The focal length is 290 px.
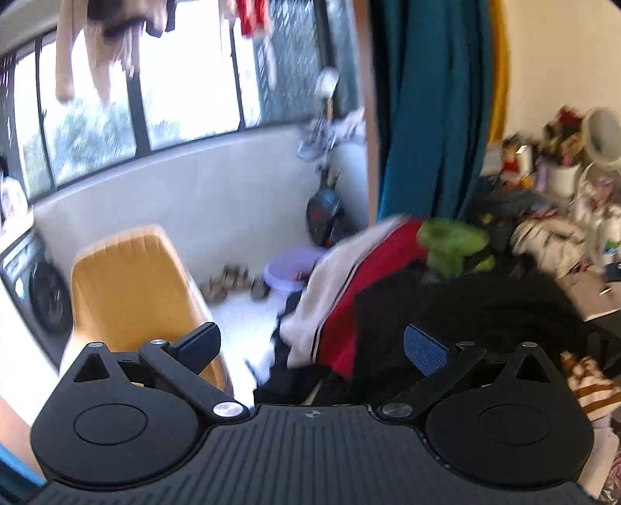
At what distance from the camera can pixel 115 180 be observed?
5.089ft

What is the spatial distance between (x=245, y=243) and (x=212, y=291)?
1.456ft

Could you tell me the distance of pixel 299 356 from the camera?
53.8 centimetres

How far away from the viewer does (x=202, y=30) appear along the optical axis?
1403 mm

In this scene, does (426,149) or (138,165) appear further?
(138,165)

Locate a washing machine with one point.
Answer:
[43, 299]

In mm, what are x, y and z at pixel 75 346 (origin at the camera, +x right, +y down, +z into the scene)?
(-685, 260, 596)

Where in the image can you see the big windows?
(186, 86)

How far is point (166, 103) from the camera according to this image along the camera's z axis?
61.11 inches

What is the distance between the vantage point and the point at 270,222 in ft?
7.213

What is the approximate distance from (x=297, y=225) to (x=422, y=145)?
1.720 metres

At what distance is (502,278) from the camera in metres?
0.332

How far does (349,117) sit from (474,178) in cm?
151.3

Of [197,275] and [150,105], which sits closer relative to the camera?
[150,105]

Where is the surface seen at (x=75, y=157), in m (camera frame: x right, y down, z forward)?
(-1.606, -0.669, 1.374)

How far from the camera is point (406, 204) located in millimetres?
714

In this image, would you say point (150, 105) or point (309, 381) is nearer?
point (309, 381)

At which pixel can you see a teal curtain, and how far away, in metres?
[431, 109], 0.558 metres

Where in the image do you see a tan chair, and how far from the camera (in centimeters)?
(128, 288), 75.3 centimeters

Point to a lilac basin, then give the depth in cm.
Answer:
[291,268], 193.2 cm

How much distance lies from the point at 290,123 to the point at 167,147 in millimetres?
919

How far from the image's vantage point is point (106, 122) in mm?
1401
